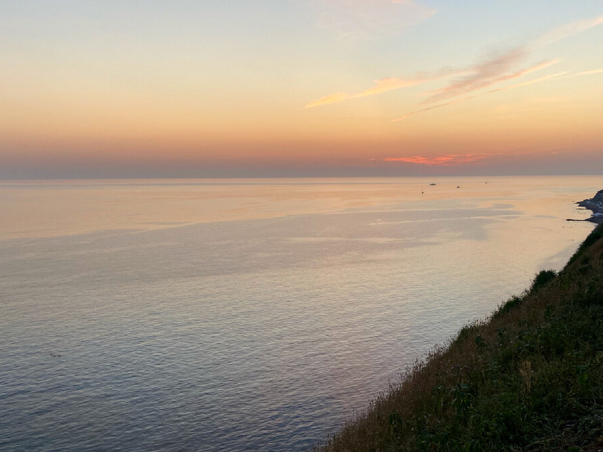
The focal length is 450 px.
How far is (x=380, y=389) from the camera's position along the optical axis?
29979 millimetres

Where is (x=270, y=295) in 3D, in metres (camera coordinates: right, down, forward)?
(-3.66, 8.59, 55.94)

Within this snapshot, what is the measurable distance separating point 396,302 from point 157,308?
26.9 meters

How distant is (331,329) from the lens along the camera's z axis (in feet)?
142

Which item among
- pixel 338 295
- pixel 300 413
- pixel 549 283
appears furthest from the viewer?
pixel 338 295

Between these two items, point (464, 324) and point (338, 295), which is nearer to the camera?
point (464, 324)

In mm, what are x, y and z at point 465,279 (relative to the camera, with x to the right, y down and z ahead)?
(22805, 7412, 60995)

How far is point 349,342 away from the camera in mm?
39510

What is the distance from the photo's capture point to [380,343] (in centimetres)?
3889

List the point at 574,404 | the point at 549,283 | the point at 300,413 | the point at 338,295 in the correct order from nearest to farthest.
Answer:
the point at 574,404, the point at 300,413, the point at 549,283, the point at 338,295

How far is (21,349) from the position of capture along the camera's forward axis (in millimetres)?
39726

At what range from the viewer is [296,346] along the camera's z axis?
39312 millimetres

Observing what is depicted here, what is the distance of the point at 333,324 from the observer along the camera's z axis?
147 ft

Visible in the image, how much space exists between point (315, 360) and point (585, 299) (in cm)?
2141

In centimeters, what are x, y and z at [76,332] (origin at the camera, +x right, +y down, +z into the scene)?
(-2068, 990, 4379)

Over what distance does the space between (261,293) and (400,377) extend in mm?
28398

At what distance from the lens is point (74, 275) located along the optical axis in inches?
2649

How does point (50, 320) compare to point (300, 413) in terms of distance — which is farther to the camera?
point (50, 320)

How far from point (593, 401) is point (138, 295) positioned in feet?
177

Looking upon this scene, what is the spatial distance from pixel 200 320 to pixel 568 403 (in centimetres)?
4060

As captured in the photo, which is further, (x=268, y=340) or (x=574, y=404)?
(x=268, y=340)

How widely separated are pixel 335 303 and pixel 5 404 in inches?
1236

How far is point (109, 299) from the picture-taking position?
2186 inches
